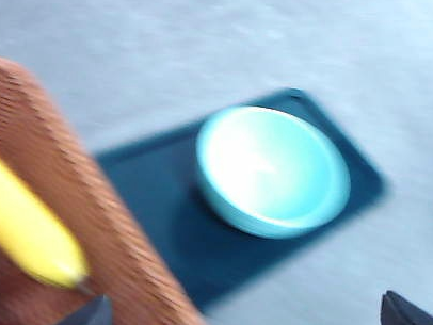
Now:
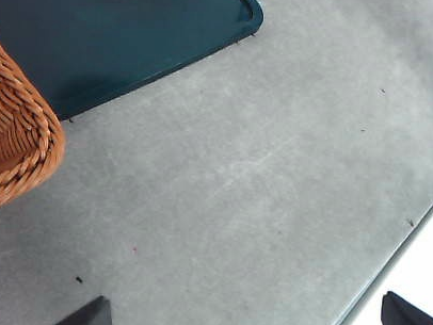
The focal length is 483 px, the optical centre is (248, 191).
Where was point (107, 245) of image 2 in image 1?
out of view
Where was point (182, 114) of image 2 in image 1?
[317, 301]
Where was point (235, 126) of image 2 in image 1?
[371, 310]
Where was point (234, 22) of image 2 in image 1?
[359, 196]
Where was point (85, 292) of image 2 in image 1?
out of view
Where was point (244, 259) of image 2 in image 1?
out of view
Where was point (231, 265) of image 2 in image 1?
out of view
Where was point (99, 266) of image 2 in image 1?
out of view
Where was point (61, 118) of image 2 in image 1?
[202, 316]
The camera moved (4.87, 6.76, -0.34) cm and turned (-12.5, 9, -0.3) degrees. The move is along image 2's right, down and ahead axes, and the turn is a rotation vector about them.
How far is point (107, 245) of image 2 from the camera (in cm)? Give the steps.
Match in image 1: out of view, so can't triangulate
Estimated depth ≈ 34.2 cm
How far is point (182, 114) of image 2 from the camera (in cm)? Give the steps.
Match in image 1: (317, 301)
Lens distortion: small
Corrected for the turn = (317, 301) rotated by (12.5, -9, 0.3) degrees = (239, 193)
Parallax in y = 193 - 114 = 79 px
Pixels from centre = 193 - 191 = 2 px
Depth = (focal length · move down - pixels from centre · move ahead) / parallax = (483 · 6.76 - 2 · (-0.34)) / 79 = (3265.08 - (-0.68)) / 79 = 3265.76 / 79 = 41.3 cm
